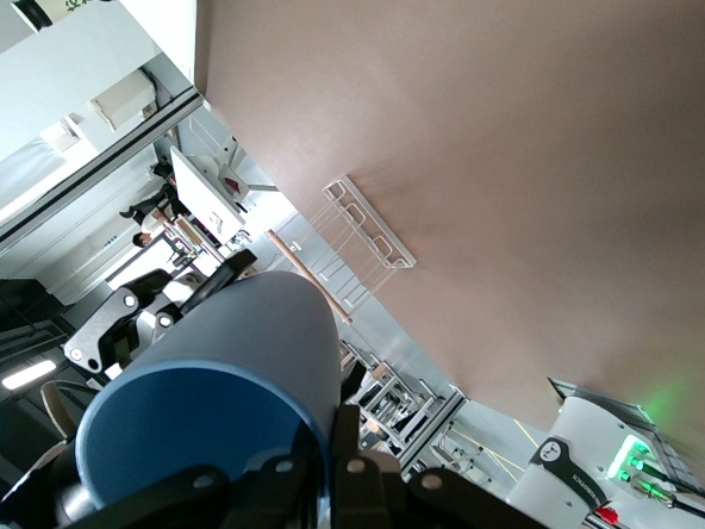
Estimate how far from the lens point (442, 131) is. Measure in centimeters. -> Approximately 56.8 cm.
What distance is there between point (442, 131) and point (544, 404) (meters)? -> 0.699 m
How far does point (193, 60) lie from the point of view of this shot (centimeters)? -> It's 104.1 cm away.
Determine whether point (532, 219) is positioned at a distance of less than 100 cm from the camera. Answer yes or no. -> Yes.
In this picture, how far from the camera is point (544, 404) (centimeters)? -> Depth: 98.6 cm.
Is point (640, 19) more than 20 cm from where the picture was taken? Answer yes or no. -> Yes.
